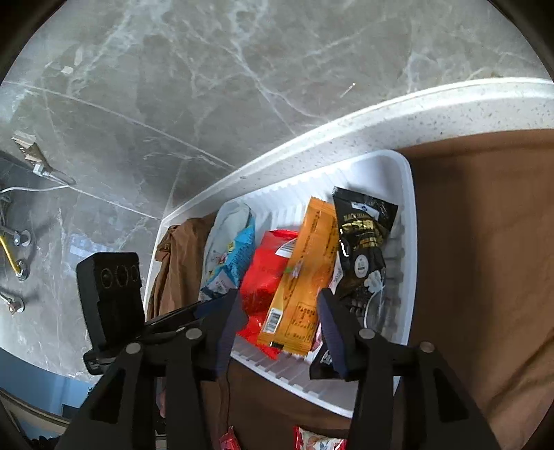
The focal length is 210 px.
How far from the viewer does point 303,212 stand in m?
0.218

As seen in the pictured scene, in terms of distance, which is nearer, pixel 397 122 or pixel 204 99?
pixel 397 122

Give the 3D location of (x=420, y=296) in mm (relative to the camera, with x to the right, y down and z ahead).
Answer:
(100, 40, 119)

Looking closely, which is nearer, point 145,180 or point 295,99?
point 295,99

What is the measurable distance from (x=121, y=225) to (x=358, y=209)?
0.647 m

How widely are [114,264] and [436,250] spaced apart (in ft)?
0.775

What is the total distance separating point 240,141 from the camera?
0.226 m

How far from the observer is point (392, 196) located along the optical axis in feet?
0.452

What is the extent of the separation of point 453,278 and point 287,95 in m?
0.196

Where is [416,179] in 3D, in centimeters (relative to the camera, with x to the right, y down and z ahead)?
(11.2, -4.8, 13.9)

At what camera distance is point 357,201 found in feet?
0.489

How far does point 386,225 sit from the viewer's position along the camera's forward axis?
0.139 meters

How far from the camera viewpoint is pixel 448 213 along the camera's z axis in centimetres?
11.6

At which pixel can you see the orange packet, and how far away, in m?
(305,270), 0.163 m

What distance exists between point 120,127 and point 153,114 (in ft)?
0.219

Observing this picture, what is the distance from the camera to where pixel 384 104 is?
0.435 ft

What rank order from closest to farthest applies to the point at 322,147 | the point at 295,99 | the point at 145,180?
the point at 295,99
the point at 322,147
the point at 145,180

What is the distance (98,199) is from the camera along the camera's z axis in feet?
1.485
